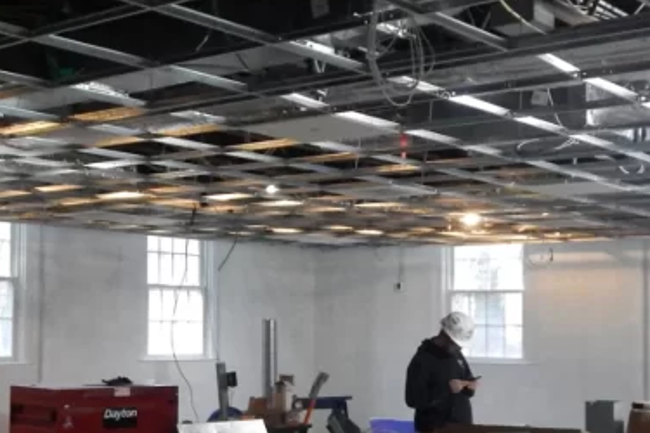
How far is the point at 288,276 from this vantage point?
12466 mm

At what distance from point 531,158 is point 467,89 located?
182 centimetres

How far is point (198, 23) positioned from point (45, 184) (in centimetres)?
398

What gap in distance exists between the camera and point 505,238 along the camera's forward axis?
11.0 metres

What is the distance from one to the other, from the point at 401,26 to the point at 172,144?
97.8 inches

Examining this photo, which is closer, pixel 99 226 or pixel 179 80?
pixel 179 80

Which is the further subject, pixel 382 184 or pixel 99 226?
pixel 99 226

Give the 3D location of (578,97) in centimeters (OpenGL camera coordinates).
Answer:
(109, 51, -483)

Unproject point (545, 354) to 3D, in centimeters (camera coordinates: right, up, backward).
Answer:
(224, -143, -1127)

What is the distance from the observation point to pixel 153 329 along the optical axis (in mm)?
10795

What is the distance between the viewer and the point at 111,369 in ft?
33.4

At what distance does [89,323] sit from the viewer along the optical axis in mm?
10006

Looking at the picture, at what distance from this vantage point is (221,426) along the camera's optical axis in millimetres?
4327

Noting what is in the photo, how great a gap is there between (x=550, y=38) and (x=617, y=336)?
25.0 ft

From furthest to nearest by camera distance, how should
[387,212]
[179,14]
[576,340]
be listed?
1. [576,340]
2. [387,212]
3. [179,14]

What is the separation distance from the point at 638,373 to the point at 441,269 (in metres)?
2.35

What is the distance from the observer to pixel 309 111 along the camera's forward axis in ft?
15.8

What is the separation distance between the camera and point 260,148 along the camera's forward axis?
600 centimetres

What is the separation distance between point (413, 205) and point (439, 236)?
8.38ft

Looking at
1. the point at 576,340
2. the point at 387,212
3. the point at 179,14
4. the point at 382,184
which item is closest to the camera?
the point at 179,14

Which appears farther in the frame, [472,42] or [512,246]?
[512,246]

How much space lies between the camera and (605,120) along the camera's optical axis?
5159 millimetres

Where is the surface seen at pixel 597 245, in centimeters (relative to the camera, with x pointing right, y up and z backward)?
(270, -30, -1110)
